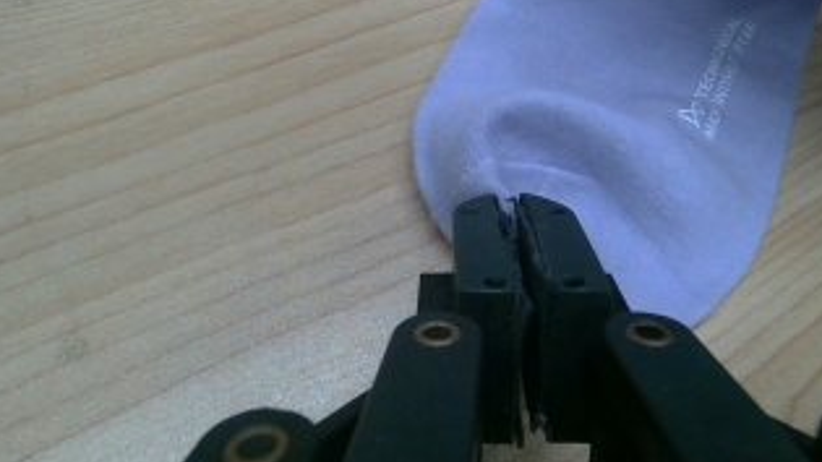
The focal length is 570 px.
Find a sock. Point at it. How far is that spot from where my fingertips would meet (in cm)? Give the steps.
Where the fingertips would meet: pixel (497, 249), depth ≈ 11.4 cm
Sock: pixel (609, 103), depth ≈ 12.1 cm
Ahead = object depth − fingertip depth = 12.1 − 11.4 = 0.7 cm
Right of the fingertips ≈ 2.5 cm
Down from the fingertips ≈ -3.1 cm
Straight-line distance = √(ahead² + right² + down²) = √(0.7² + 2.5² + (-3.1)²) = 4.0 cm
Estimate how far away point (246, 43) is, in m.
0.139
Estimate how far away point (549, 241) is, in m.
0.085
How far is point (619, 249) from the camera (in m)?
0.101
